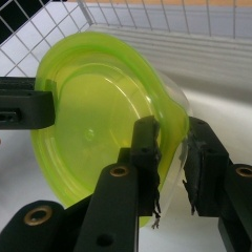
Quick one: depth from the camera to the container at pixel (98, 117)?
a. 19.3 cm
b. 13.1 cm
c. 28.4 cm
b
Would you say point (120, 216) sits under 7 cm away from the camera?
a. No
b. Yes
b
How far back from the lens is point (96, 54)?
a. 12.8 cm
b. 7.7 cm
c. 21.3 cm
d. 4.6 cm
a
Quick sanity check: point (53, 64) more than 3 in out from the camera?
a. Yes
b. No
a
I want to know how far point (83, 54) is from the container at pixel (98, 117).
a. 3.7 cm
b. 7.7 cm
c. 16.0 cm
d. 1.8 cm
a
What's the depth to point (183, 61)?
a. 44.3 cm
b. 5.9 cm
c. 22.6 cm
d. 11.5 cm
c
